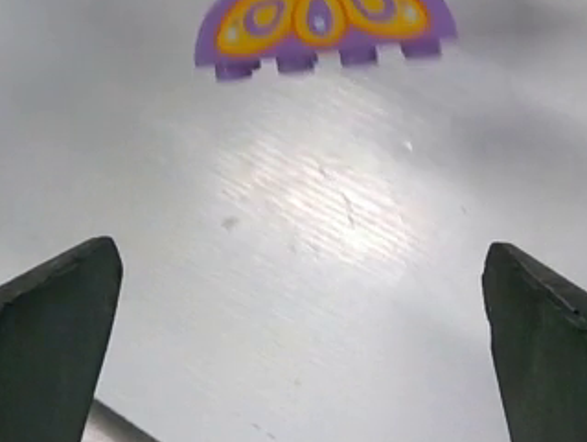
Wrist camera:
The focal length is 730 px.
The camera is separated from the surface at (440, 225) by 27.4 cm.
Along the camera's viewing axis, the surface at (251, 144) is 30.2 cm out.
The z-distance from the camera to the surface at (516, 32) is 25.4 cm.
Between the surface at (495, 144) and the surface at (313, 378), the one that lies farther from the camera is the surface at (313, 378).
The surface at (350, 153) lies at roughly 28.5 cm from the camera.
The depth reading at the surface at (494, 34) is 25.7 cm.
